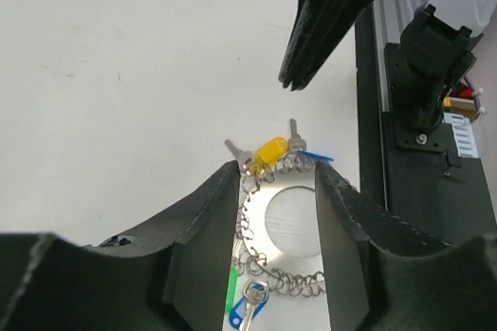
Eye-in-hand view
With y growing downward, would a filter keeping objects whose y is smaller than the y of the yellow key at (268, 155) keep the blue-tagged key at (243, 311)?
No.
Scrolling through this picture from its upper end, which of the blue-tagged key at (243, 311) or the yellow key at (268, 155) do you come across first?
The yellow key.
